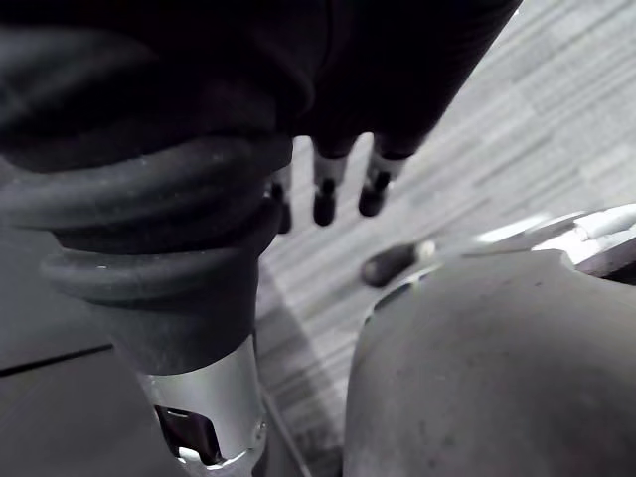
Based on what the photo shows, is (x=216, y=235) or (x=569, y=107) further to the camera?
(x=569, y=107)

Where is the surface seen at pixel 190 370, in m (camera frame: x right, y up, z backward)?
(-0.028, -0.028, -0.070)

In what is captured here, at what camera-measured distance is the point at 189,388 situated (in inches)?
2.84

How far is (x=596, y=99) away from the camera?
1.542 feet

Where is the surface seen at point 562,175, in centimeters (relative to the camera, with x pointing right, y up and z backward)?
(41.4, 12.1, -49.0)

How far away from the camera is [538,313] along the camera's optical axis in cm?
11.4

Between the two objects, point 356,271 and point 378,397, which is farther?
point 356,271

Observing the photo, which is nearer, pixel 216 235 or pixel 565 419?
pixel 216 235

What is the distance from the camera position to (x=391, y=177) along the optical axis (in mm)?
172

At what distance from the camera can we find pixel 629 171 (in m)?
0.458

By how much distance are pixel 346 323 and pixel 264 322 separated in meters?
0.174

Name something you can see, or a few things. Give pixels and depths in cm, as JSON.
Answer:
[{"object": "floor", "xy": [476, 129], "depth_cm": 52.6}]

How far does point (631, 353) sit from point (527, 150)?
535 millimetres

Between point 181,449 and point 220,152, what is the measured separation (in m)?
0.081

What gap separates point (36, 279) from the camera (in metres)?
0.244

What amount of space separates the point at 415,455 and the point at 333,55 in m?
0.119

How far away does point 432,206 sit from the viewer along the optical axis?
549 mm

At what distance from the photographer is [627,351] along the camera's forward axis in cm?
8.7
